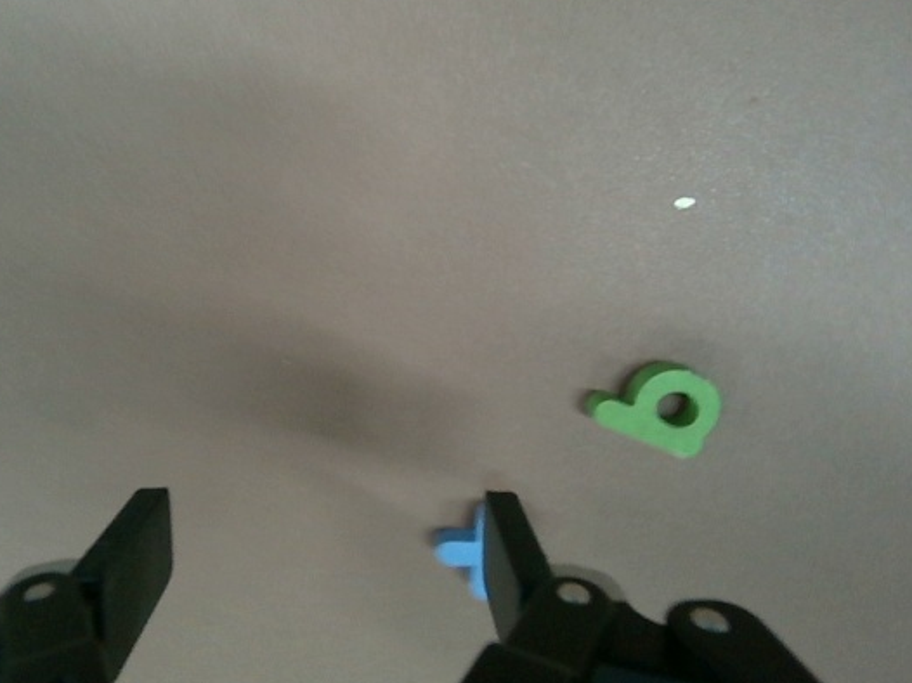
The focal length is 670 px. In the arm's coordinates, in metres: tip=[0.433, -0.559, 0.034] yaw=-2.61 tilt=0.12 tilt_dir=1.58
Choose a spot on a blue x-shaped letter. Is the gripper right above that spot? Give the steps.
Blue x-shaped letter: pixel (462, 545)
Where the gripper would land: (342, 465)
Error right in the picture: about 0.036 m
Error up in the picture: about -0.021 m
Picture right, in the arm's axes = (cos(yaw), sin(yaw)) = (cos(-2.61), sin(-2.61)) = (-0.862, -0.507)
Picture up, in the arm's axes = (-sin(yaw), cos(yaw)) = (0.507, -0.862)
Move = error right * picture right + error up * picture up = 0.036 * (-0.862, -0.507) + (-0.021) * (0.507, -0.862) = (-0.042, 0.000) m
Goal = tip + move = (0.433, -0.559) + (-0.042, 0.000) = (0.391, -0.559) m
Distance to move = sqrt((-0.042)^2 + 0.000^2) = 0.042 m
Lined up (within 0.02 m)? 0.042 >= 0.02, so no
